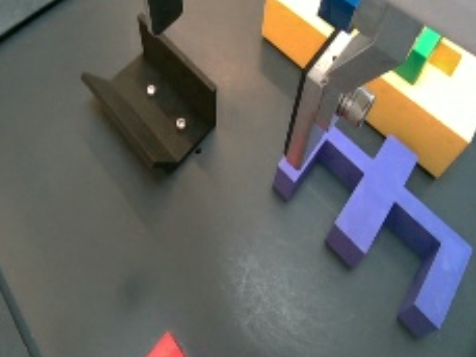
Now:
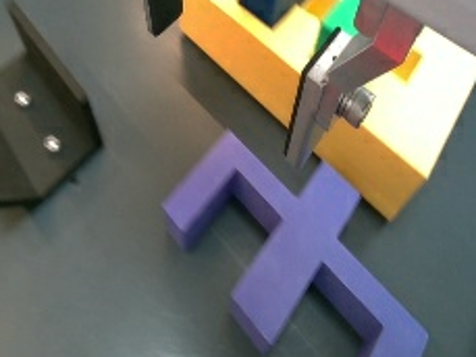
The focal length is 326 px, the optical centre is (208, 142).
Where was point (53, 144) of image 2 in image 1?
[182, 123]
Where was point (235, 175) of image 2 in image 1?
[325, 145]
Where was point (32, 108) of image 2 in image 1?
[157, 98]
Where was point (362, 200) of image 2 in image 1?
[415, 164]
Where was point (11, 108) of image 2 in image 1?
[142, 98]
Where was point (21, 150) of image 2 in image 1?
[156, 128]
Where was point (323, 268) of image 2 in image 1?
[395, 206]
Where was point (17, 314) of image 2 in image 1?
[174, 243]
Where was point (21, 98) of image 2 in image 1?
[151, 89]
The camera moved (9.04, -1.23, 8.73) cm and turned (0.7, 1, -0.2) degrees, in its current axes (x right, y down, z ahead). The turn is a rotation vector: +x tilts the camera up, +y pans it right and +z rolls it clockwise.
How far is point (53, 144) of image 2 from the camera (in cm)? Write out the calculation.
Match in image 1: (182, 123)
Lens distortion: small
Without the rotation = (182, 123) rotated by (-0.7, -1, 0.2) degrees = (176, 127)
Shift in x = 176 - 53 = 123 px
Pixels from centre = 176 - 208 = -32 px
Depth = (focal length · move right - pixels from centre · move ahead) / shift = (326 · 9.04 - (-32) · 8.73) / 123 = (2947.04 - (-279.36)) / 123 = 3226.4 / 123 = 26.2 cm
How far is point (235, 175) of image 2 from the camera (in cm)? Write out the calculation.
Match in image 1: (325, 145)
Lens distortion: small, but non-square pixels can throw off triangulation
Depth by eye ≈ 23.6 cm
